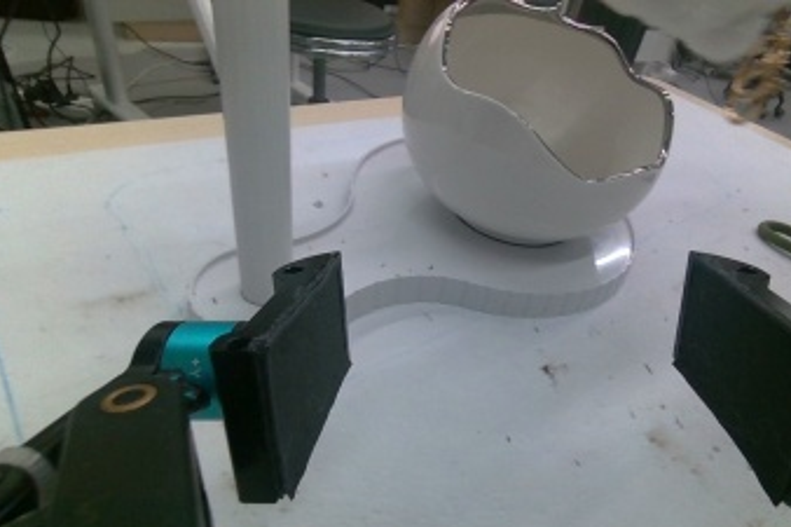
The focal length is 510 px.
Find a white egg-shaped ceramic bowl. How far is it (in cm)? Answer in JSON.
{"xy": [527, 71], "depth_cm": 29.6}
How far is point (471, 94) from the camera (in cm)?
20.6
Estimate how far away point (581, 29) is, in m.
0.28
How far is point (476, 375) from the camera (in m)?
0.21
